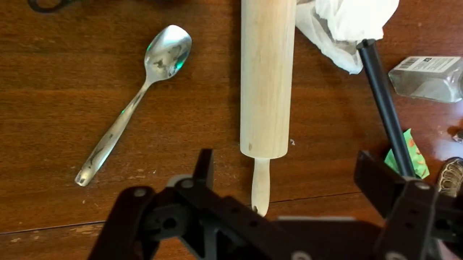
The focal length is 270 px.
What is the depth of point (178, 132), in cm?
32.0
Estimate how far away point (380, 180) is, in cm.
13.3
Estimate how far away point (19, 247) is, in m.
0.31
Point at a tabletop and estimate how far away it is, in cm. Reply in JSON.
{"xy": [65, 119], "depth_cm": 28.5}
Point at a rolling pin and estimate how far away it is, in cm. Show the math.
Location: (266, 101)
Opposite edges: (240, 107), (290, 108)
Apparent span = sqrt((290 - 240)^2 + (108 - 107)^2) = 50 px
Actual span: about 5.5 cm
Depth = focal length * actual span / apparent span = 270 * 5.5 / 50 = 29.7 cm
